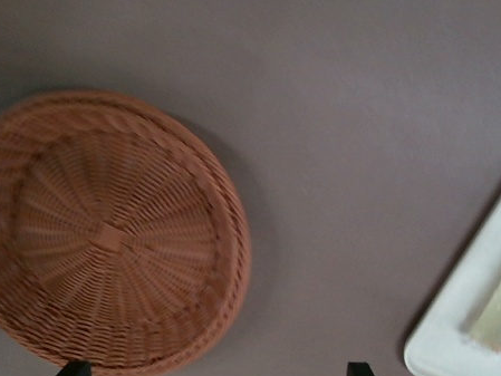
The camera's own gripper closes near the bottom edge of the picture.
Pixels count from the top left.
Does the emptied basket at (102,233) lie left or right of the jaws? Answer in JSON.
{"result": "left"}
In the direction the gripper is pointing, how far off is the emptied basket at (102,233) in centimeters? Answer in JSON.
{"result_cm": 29.3}
